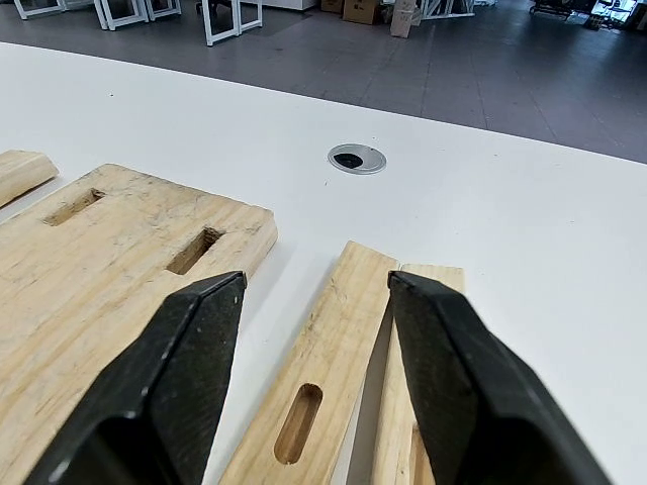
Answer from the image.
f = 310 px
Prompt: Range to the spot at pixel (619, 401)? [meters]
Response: 0.157

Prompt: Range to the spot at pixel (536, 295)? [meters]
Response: 0.201

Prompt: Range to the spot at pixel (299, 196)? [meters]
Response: 0.259

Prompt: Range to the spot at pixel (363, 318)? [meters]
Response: 0.155

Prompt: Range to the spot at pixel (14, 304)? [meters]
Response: 0.139

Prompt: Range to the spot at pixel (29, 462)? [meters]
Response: 0.099

